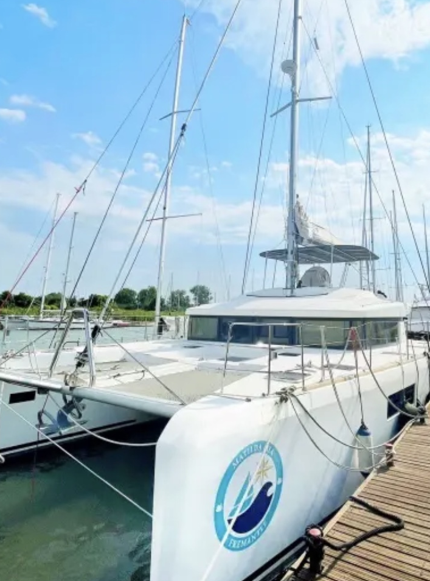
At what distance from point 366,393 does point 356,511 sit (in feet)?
5.45

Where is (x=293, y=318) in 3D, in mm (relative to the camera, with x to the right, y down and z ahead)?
(1475, 499, 7542)

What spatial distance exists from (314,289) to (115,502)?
5.26m

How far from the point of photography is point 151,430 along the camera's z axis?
942cm

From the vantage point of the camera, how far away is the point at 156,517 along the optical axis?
3.46m

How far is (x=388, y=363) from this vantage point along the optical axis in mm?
7074

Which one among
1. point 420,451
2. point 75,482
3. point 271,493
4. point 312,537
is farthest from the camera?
point 75,482

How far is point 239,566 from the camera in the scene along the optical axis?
4044mm

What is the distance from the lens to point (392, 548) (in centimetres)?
397

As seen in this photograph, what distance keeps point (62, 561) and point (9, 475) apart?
8.36ft

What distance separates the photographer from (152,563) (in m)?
3.45

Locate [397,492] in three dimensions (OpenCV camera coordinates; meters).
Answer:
(2.22, 2.42, 5.03)

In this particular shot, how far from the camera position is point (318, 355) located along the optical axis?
680 centimetres

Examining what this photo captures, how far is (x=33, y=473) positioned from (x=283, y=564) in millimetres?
4691

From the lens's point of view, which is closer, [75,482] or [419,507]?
[419,507]

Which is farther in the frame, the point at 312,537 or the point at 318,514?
the point at 318,514

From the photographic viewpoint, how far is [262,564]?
431cm

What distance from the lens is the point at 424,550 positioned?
12.8 feet

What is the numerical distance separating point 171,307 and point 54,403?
169 ft

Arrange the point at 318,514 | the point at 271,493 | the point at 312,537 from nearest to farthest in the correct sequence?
the point at 312,537, the point at 271,493, the point at 318,514

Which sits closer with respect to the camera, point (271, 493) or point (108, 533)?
point (271, 493)

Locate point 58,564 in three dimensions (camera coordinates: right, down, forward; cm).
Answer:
(-173, 306, 528)

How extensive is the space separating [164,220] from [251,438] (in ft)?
33.8
